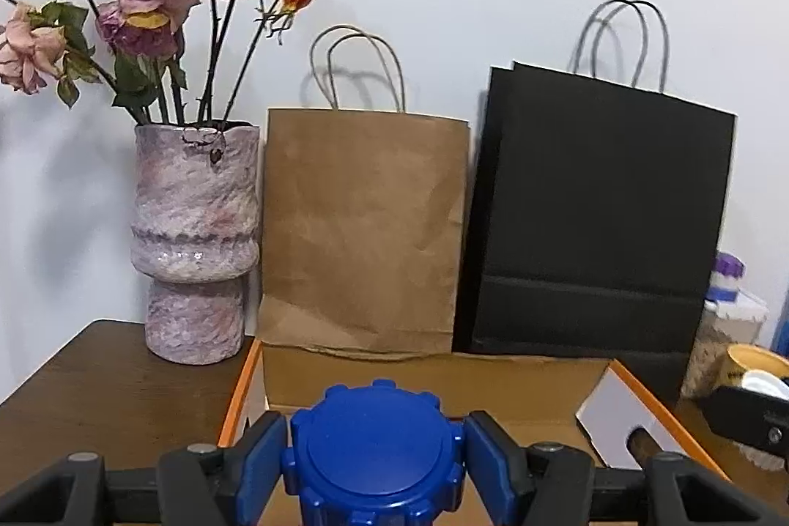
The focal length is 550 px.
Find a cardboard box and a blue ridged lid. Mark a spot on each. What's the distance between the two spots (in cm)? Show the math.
Cardboard box: pixel (536, 396), depth: about 48.7 cm
Blue ridged lid: pixel (373, 459), depth: about 13.4 cm
Difference in the image plane: about 15.9 cm
Depth difference = 48.7 - 13.4 = 35.3 cm
Distance = sqrt(difference in the image plane^2 + depth difference^2) = sqrt(15.9^2 + 35.3^2) = 38.7 cm
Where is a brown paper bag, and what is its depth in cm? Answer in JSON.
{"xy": [362, 191], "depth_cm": 53.5}
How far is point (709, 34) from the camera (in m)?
0.528
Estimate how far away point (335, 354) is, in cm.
45.9
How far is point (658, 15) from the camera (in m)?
0.525
